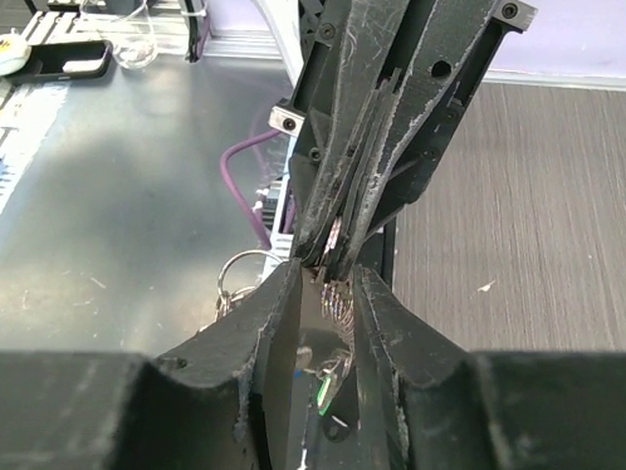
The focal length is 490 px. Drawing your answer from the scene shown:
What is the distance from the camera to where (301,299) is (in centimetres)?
14.4

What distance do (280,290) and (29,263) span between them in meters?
0.55

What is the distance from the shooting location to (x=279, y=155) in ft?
2.05

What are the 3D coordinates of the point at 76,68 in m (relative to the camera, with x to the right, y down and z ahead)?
(-0.347, -0.244, 0.723)

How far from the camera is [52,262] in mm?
569

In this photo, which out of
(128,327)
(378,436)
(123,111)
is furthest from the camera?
(123,111)

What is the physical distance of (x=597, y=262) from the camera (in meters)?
0.53

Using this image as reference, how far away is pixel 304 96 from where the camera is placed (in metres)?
0.22

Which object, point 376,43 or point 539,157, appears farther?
point 539,157

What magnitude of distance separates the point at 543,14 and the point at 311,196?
660 millimetres

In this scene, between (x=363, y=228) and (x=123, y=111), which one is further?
(x=123, y=111)

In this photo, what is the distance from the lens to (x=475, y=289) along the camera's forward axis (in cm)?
52.1

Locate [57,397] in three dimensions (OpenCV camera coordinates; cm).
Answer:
(-1.7, 1.1, 3.4)

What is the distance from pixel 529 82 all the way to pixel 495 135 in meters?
0.12

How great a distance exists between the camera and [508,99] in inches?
25.80

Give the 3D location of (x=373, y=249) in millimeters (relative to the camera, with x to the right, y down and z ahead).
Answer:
(69, 16, 551)

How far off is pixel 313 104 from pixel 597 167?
0.52 meters

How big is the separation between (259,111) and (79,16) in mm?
383

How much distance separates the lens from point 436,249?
0.55 m

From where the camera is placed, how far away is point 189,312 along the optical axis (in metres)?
0.53

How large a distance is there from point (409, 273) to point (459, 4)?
39.3cm

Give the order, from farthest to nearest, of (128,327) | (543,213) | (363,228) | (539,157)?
(539,157), (543,213), (128,327), (363,228)

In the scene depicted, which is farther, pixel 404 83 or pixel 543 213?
pixel 543 213
